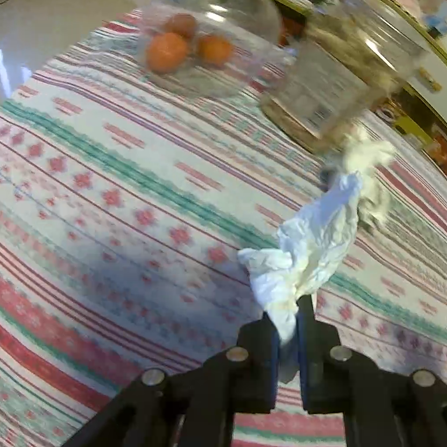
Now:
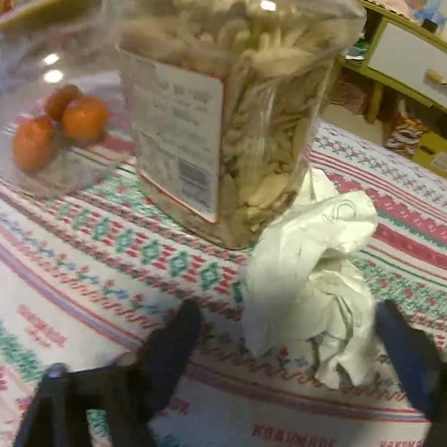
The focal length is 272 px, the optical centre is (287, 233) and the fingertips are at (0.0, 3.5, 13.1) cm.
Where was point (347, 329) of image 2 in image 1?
[378, 200]
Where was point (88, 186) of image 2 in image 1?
[221, 96]
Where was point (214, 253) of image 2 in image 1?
[307, 155]
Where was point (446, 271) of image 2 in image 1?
[413, 202]
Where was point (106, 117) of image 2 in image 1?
[229, 55]
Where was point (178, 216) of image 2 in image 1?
[289, 130]
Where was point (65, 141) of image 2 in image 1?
[194, 60]
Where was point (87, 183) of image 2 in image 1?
[219, 94]
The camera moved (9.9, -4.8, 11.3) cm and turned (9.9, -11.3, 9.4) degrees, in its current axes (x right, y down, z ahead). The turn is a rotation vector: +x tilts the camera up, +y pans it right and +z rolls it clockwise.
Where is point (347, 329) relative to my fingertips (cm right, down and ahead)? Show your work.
In image 1: (378, 200)
Lens distortion: too large to triangulate
Estimated depth ≈ 10.5 cm
Right of the camera ≈ 2.5 cm
Down from the camera ≈ 3.9 cm
From the fingertips = (right, down, depth) - fingertips = (2.5, 3.9, 10.5) - (0.0, 3.5, 13.1) = (2.5, 0.4, -2.6) cm
Would closing now pinch that exact spot? maybe
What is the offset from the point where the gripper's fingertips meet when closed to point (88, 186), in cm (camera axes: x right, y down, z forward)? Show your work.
In image 1: (221, 96)
Lens distortion: too large to triangulate
Estimated depth ≈ 13.8 cm
Right of the camera ≈ -12.8 cm
Down from the camera ≈ -3.0 cm
From the fingertips = (right, down, depth) - fingertips = (-12.8, -3.0, 13.8) - (0.0, 3.5, 13.1) = (-12.8, -6.5, 0.7) cm
Would closing now pinch that exact spot? no
